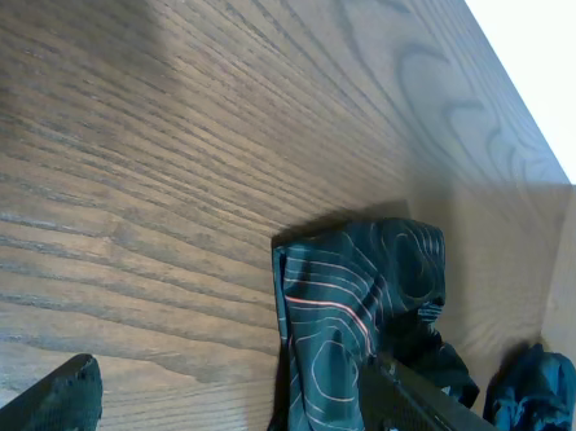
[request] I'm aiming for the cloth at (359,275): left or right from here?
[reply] right
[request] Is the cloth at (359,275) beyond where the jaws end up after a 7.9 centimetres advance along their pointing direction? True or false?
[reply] True.
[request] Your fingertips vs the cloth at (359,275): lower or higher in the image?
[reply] Lower.
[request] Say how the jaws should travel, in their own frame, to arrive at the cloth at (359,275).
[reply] Right 8.5 centimetres, down 7.9 centimetres, forward 16.4 centimetres.
